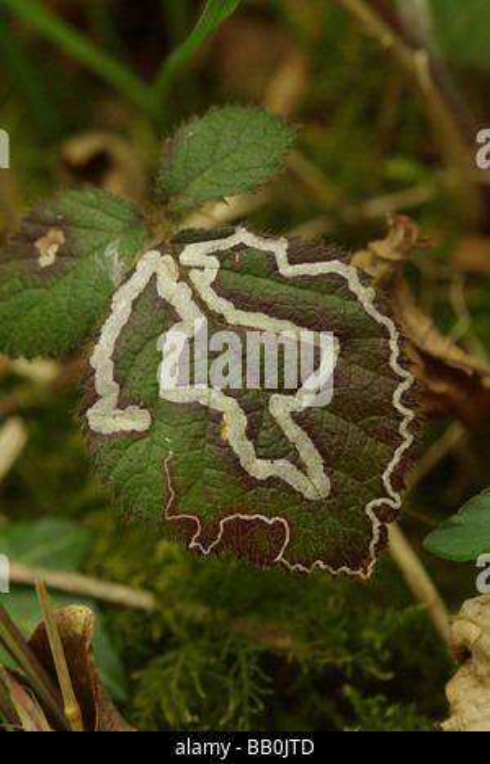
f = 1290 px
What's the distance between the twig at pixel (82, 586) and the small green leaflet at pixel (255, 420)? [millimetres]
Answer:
44 mm
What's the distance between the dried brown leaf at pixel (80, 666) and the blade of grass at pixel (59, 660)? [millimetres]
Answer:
5 mm
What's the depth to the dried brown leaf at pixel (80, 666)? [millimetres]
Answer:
144 mm
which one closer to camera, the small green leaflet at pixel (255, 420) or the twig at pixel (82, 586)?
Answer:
The small green leaflet
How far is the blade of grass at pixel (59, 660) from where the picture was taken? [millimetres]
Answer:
139 mm
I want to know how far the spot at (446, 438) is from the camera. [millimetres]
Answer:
176 mm
